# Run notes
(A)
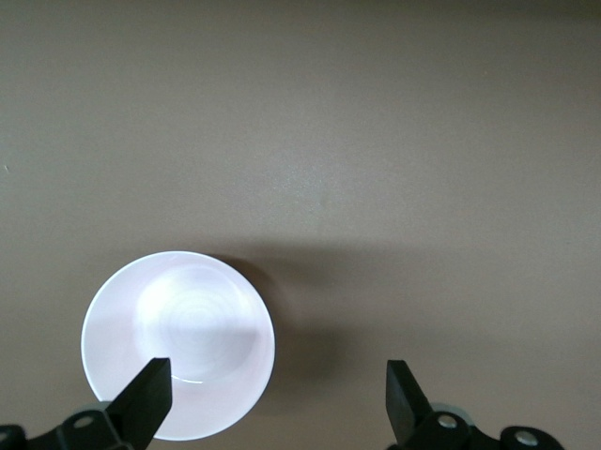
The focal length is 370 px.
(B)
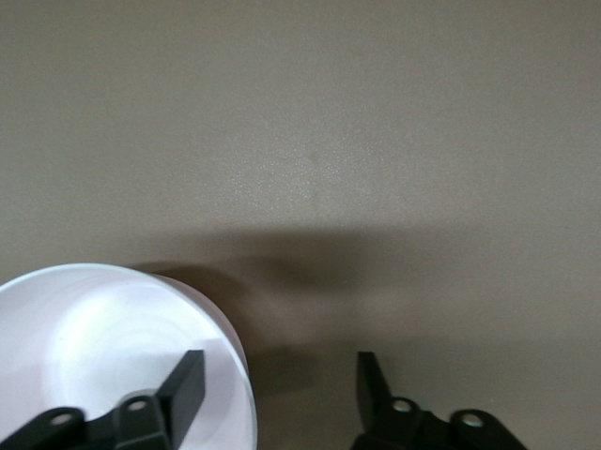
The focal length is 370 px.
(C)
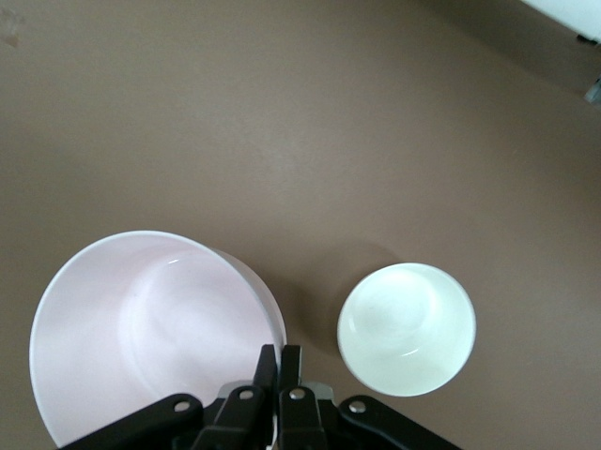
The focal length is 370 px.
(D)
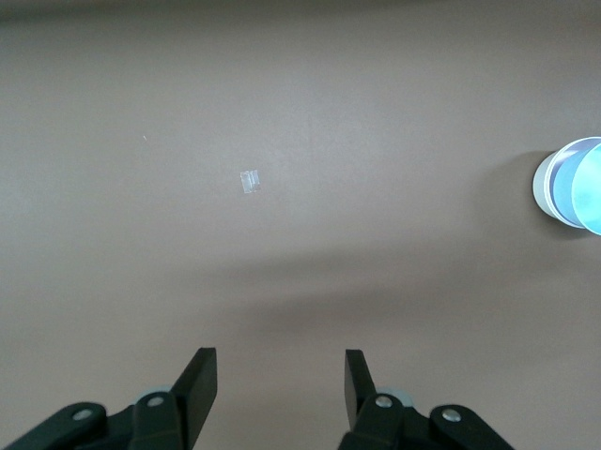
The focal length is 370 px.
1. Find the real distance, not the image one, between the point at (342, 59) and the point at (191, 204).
29.5cm
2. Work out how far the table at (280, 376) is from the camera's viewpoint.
53.8cm
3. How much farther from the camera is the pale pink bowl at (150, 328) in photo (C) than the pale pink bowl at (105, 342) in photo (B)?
3.5cm
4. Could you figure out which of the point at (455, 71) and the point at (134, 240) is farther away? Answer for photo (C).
The point at (455, 71)
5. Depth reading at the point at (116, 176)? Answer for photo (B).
17.2cm
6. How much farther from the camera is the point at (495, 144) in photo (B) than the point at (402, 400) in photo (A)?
4.7cm
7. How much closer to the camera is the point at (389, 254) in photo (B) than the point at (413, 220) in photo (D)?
34.9cm
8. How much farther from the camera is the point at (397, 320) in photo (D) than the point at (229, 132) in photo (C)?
18.6cm
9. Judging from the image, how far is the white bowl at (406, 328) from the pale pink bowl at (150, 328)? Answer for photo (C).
24.2cm
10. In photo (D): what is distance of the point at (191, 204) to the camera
51.9cm
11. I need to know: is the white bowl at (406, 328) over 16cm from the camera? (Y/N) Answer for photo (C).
Y
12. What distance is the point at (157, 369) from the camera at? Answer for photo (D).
53.8cm
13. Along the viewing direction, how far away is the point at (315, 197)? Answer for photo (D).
51.8cm
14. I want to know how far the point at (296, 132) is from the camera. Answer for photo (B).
17.1cm
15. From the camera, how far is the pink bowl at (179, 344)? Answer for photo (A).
26.9cm
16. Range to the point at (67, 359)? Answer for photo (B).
17.3cm
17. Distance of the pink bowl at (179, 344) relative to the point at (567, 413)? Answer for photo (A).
29.8cm
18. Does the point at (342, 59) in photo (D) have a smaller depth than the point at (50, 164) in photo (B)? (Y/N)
N
